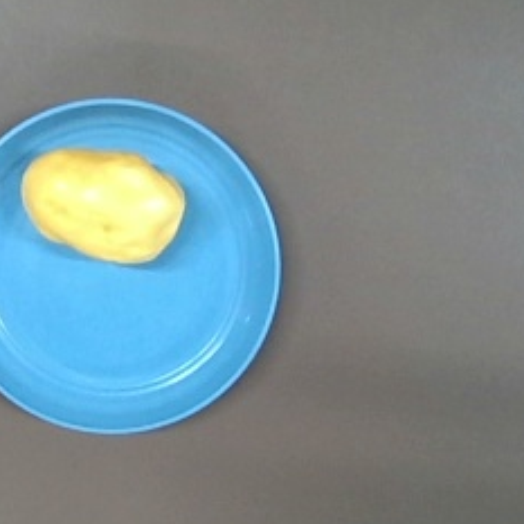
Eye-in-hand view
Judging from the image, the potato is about 87 mm long.
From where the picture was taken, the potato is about 470 mm away.
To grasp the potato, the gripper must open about 58 mm.
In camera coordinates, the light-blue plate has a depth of 530 mm.
